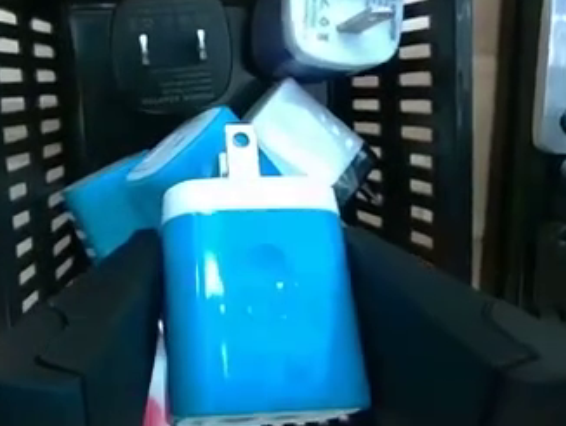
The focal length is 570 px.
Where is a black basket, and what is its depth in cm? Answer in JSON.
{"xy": [4, 115], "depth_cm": 13.2}
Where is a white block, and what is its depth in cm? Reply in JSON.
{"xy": [308, 139], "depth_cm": 15.1}
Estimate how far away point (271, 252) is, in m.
0.09
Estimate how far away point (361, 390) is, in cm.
8.9
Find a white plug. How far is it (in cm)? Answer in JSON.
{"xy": [332, 2], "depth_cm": 13.9}
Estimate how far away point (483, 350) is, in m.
0.06
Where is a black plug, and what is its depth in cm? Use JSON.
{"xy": [169, 51], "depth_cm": 15.5}
